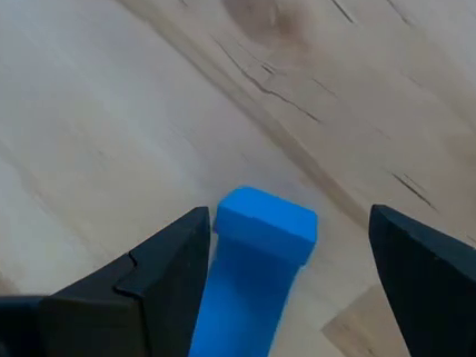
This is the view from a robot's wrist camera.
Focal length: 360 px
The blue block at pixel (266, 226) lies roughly 10 millimeters from the fingertips.
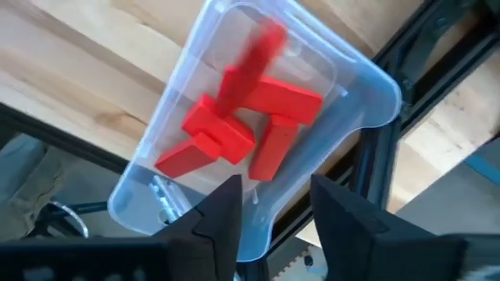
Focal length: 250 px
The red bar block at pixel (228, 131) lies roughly 114 millimeters from the fingertips.
